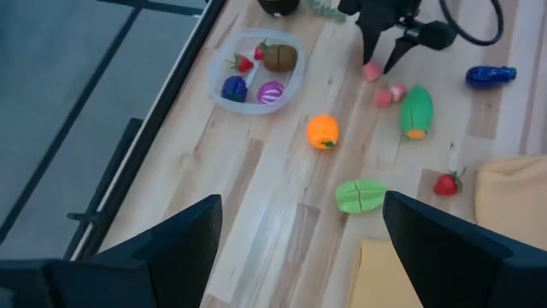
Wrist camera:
Query: How is the brown kiwi positioned relative to the gripper's fingertips? Answer with x, y, z in centimeters, where the camera axes are x right, y down, z forward.
Result: [-0.3, -19.6, 39.3]
Query: where's the ball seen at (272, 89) relative to the fingertips? xyz in centimeters, axes x right, y down, z forward
Result: [-1.7, -13.6, 37.0]
